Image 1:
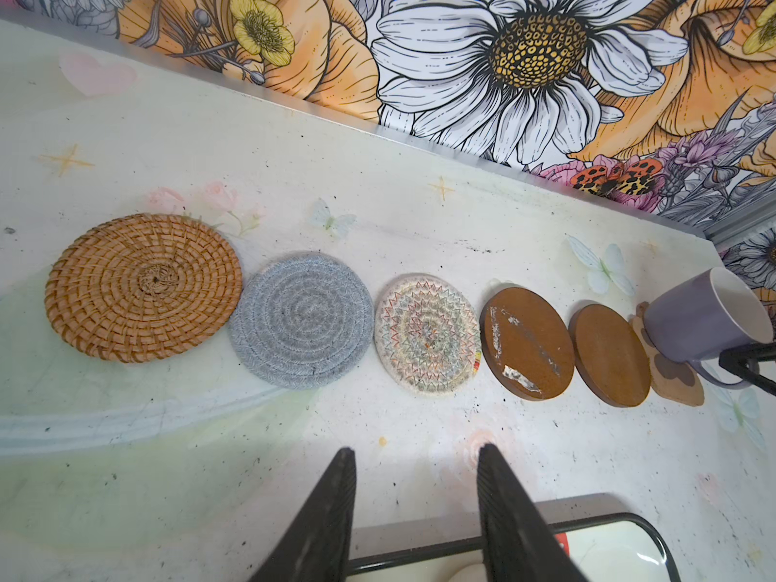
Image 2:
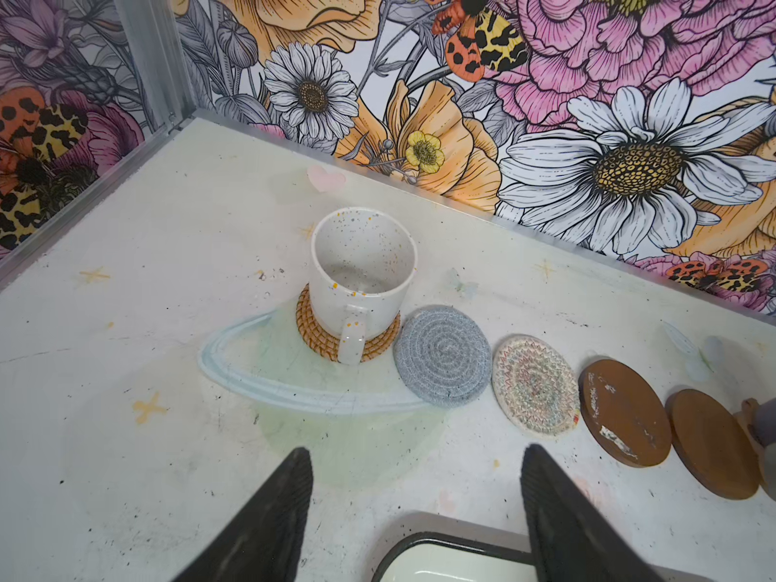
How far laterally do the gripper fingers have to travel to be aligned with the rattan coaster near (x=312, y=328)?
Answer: 10.2 cm to the left
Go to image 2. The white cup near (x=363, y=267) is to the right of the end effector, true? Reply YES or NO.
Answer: NO
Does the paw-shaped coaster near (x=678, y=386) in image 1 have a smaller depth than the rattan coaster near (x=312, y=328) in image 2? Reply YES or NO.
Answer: NO
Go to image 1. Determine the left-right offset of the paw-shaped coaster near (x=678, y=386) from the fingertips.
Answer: 32.0 cm to the right
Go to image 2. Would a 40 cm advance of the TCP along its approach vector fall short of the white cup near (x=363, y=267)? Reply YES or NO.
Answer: NO
